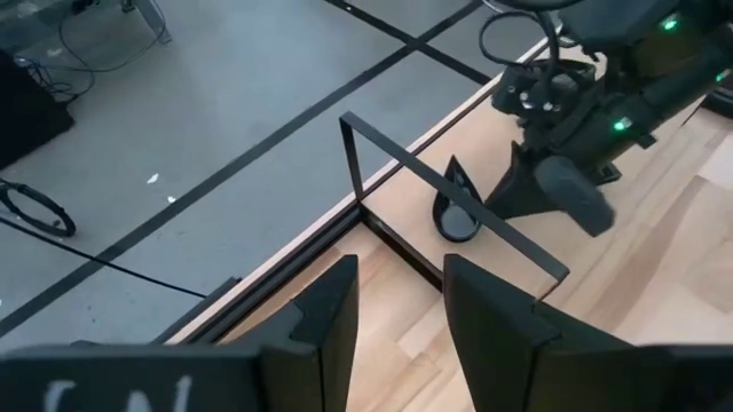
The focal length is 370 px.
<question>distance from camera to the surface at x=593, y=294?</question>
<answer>38.2 centimetres.</answer>
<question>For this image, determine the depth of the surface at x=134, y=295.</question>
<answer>134.5 centimetres.</answer>
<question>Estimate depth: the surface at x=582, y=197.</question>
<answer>23.7 centimetres.</answer>
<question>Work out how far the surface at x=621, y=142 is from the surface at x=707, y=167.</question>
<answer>28.5 centimetres.</answer>
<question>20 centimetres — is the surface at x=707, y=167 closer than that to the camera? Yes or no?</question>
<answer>No.</answer>
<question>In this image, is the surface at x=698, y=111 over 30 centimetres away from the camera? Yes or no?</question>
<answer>Yes.</answer>
